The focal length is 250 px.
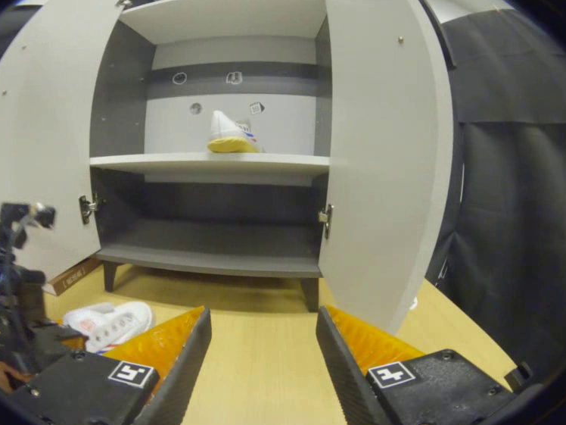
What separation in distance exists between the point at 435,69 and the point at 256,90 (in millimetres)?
575

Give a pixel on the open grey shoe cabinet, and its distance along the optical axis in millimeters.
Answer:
[221,163], 409 millimeters

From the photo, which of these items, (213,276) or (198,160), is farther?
(213,276)

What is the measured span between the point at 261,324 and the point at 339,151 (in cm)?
39.0

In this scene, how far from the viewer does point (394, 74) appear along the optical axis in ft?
0.544

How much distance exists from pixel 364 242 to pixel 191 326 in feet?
0.658

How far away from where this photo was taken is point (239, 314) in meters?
0.470

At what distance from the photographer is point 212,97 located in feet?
1.934

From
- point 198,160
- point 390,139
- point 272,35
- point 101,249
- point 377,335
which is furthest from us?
point 272,35

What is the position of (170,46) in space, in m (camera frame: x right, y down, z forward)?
(-0.333, -0.597, 0.531)

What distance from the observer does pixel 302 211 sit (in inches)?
27.87

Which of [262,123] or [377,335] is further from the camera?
[262,123]

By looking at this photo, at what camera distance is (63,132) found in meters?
0.285

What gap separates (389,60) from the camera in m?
0.168

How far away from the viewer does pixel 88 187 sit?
0.389 meters

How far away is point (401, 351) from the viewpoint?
84mm

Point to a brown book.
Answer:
[72, 276]

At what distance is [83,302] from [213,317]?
1.138 ft

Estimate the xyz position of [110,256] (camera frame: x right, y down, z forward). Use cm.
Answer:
(-37.9, 10.9, 43.1)
